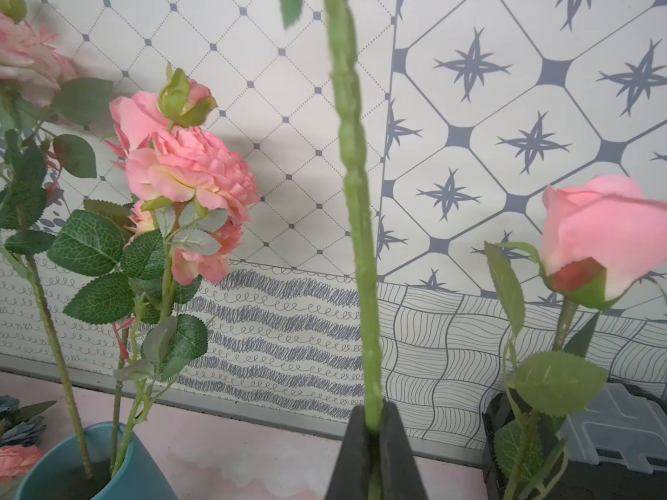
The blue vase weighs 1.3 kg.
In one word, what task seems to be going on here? Arranging
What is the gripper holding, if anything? A green flower stem
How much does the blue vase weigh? 1.3 kg
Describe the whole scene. Pink artificial-looking flowers with green leaves stand on the left and right, with a blue vase at the lower left and a dark container at the lower right. A green stem runs down the middle to a dark gripper at the bottom. The wall behind is covered in several black, blue-grey and white patterns.
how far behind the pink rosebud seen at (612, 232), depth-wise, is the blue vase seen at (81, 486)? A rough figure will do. 0.16 m
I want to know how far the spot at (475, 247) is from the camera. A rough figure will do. 0.33 m
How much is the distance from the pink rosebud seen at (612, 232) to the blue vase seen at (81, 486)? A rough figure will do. 0.42 m
